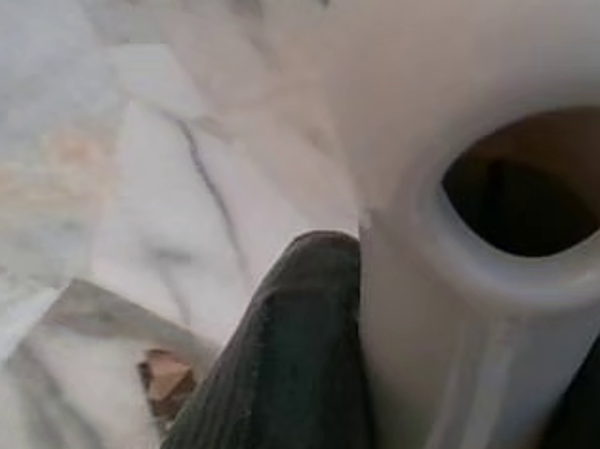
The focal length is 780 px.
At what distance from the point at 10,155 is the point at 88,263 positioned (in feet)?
0.638

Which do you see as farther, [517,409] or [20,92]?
[20,92]

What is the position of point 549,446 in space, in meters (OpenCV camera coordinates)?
(0.025, 0.022, 0.075)

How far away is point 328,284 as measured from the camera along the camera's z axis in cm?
7.9

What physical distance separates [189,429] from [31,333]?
0.874 meters

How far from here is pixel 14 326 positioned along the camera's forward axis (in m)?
0.894

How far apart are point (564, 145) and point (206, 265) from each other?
0.947m

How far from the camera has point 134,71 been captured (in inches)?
46.83

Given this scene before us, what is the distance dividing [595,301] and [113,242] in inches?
37.90

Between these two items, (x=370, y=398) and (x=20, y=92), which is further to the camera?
(x=20, y=92)

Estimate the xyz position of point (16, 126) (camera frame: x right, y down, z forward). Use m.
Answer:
(-0.372, -0.130, 1.067)

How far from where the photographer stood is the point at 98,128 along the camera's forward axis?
110.2 cm

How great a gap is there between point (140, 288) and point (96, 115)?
296mm

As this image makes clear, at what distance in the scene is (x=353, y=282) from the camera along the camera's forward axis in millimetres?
79

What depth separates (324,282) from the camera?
8.0 cm

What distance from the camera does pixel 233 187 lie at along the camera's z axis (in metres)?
1.089

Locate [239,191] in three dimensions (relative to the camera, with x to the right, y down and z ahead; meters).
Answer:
(-0.082, -0.046, 1.087)

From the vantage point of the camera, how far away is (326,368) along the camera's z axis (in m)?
0.068

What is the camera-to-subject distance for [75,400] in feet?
2.807

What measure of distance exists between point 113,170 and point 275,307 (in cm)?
101.2
